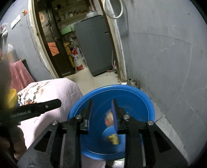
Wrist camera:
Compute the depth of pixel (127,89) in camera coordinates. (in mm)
About 289mm.
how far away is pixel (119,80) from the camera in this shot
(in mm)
About 1009mm.
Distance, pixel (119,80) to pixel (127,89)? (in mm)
About 734mm.
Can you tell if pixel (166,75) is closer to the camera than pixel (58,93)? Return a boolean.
False
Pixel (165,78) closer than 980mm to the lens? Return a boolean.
True
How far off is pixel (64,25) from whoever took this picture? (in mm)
About 1375mm.
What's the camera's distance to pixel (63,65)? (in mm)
About 1447mm.
